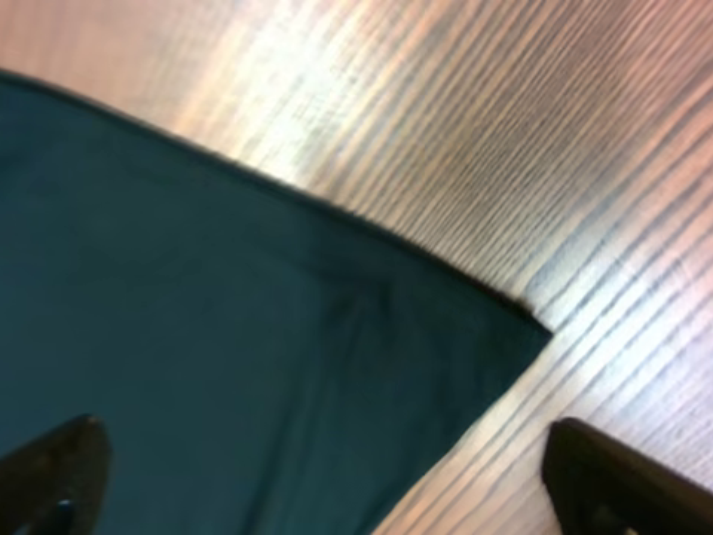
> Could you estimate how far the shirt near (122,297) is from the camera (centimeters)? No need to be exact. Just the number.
24
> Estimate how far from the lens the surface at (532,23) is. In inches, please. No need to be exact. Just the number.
7
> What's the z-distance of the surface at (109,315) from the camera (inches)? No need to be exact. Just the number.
10
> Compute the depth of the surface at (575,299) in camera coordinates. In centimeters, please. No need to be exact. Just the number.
22
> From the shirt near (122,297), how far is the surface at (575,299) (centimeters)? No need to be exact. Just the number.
22
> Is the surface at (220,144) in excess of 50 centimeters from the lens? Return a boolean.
False
